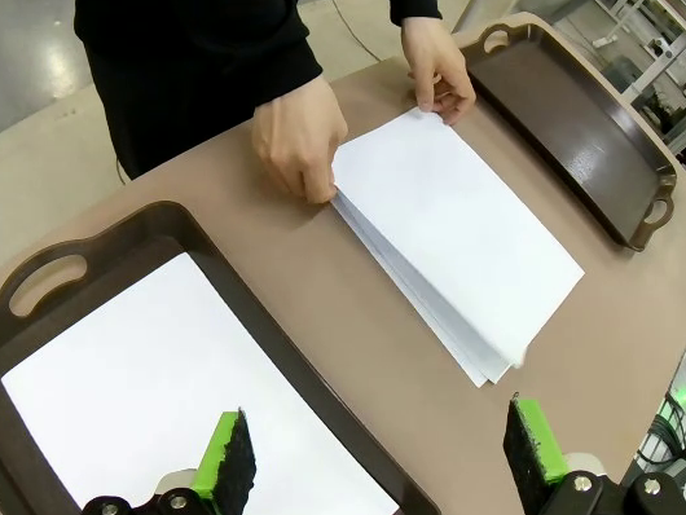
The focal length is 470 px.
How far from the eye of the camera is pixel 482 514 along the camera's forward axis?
38.1cm

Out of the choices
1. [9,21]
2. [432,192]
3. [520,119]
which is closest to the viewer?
[432,192]

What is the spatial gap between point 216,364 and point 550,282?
385 millimetres

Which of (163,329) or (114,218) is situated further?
(114,218)

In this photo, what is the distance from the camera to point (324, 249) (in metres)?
0.456

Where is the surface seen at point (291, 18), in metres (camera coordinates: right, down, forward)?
(-0.046, -0.210, 0.374)

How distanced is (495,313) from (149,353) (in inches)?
13.59

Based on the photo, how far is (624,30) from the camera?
2912 millimetres

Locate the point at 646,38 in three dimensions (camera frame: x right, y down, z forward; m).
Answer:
(2.391, -1.764, 2.863)

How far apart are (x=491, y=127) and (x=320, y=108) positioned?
0.977 ft

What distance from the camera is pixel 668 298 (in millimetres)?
575

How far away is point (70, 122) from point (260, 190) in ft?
4.609

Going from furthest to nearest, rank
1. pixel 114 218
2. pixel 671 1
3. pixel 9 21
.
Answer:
pixel 9 21 > pixel 671 1 > pixel 114 218

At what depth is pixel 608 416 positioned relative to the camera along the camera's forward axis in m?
0.464

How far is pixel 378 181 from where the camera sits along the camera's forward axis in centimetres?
50.9

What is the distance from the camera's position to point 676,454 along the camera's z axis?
0.605 m

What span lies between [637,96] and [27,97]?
2555 mm

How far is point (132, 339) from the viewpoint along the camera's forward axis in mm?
367

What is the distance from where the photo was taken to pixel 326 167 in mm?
424

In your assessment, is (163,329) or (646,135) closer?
(163,329)

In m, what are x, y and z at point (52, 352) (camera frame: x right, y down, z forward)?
(-0.249, 0.079, 0.340)

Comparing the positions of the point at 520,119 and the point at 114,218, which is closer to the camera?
the point at 114,218

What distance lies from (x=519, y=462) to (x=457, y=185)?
17.99 inches
